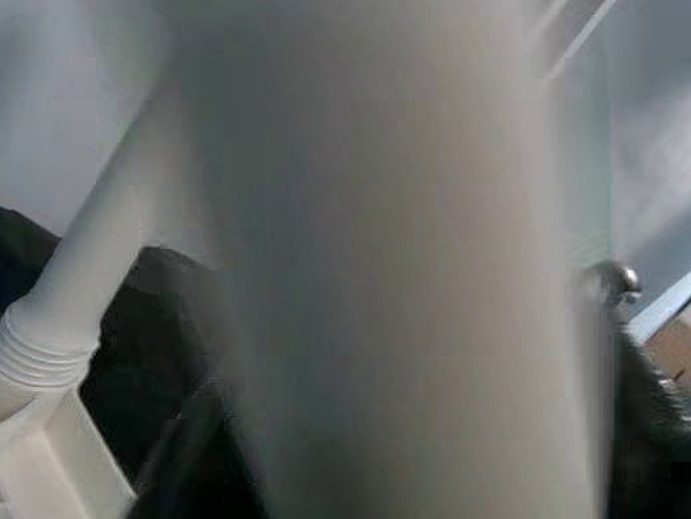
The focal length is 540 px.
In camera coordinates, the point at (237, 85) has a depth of 48 millimetres.
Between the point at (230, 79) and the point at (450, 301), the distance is 29 millimetres.
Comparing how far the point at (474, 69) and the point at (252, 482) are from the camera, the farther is the point at (252, 482).
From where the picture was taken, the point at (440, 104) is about 47 millimetres away.
